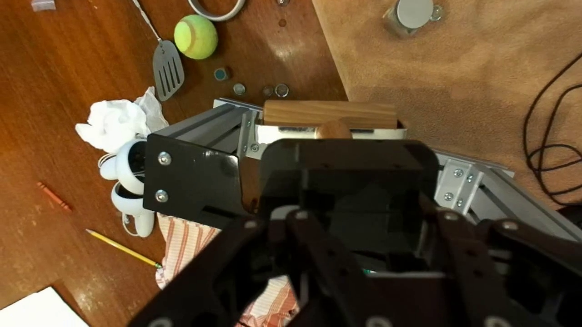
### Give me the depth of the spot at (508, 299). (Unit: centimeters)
7.6 cm

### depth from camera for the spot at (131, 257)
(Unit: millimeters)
687 mm

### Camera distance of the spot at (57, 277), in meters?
0.730 m

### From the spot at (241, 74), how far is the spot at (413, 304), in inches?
20.0 in

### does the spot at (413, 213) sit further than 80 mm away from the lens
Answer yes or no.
yes

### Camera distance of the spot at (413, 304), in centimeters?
8.5 cm

